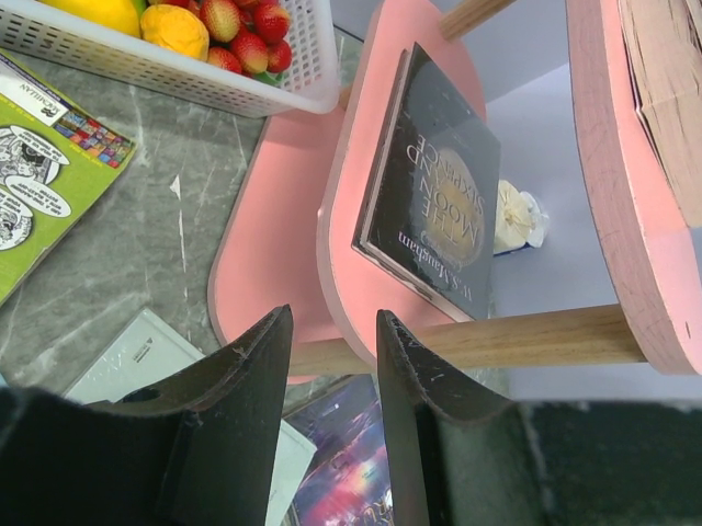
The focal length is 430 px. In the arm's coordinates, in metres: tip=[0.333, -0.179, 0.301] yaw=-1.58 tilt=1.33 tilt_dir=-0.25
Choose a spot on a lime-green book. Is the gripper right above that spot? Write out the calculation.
Lime-green book: pixel (61, 158)
Going straight down, the gripper lands at: (106, 369)
Gap right in the image ≈ -0.064 m
Gap up in the image ≈ 0.151 m
Image right, in the arm's axes = (cos(yaw), sin(yaw)) = (cos(-1.58), sin(-1.58)) = (-0.009, -1.000)
Image up, in the arm's axes = (-sin(yaw), cos(yaw)) = (1.000, -0.009)
Move = gap right * image right + gap up * image up = -0.064 * (-0.009, -1.000) + 0.151 * (1.000, -0.009) = (0.152, 0.063) m
Target = tip + move = (0.333, -0.179) + (0.152, 0.063) = (0.485, -0.116) m
Length of the move = sqrt(0.152^2 + 0.063^2) = 0.165 m
Lined up (within 0.02 m)? 0.165 >= 0.02, so no
